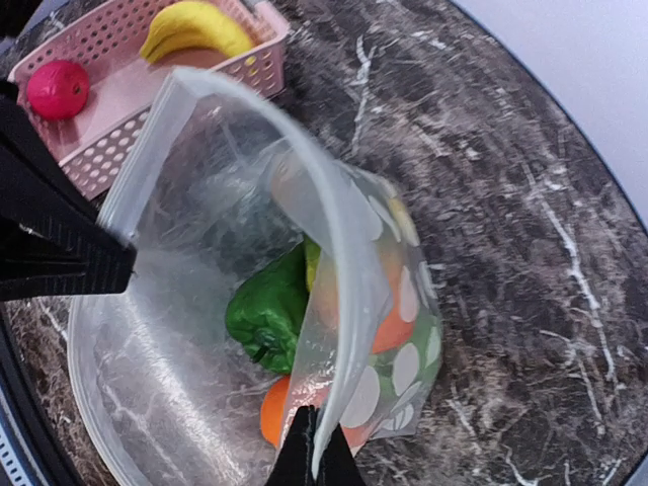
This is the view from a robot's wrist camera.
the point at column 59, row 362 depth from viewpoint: 10.9 inches
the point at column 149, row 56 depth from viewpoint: 13.4 inches
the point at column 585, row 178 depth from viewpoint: 12.7 inches
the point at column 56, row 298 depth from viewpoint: 11.5 inches
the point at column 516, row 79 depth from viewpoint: 13.9 inches
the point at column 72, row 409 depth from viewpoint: 10.5 inches
